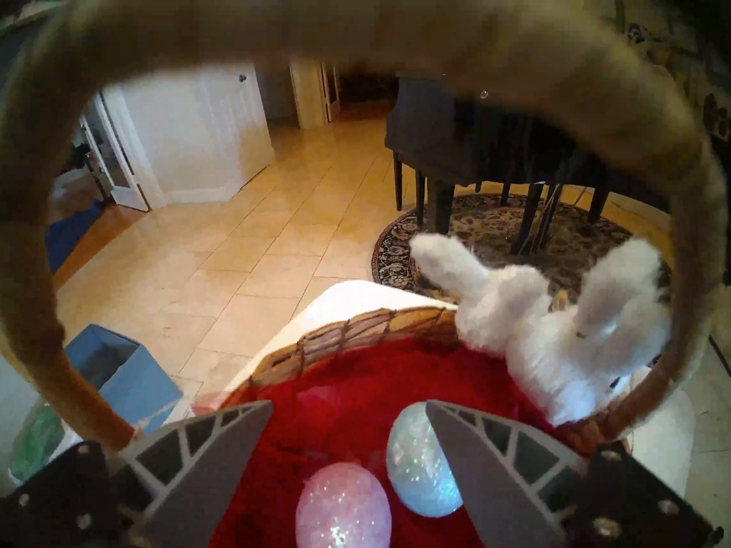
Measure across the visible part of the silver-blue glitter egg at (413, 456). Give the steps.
Real size ≈ 4.7 cm
Opposite edges: (398, 417), (436, 517)
Size in pixels = √((436 - 398)² + (517 - 417)²) = 107 px
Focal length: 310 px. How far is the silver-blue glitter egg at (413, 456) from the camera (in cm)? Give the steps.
Distance = focal length · real size / size in pixels = 310 · 4.7 / 107 = 13.6 cm
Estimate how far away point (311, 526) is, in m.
0.113
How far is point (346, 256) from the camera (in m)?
1.899
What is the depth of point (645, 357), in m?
0.082
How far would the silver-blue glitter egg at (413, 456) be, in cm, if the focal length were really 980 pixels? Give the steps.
Distance = focal length · real size / size in pixels = 980 · 4.7 / 107 = 43.0 cm
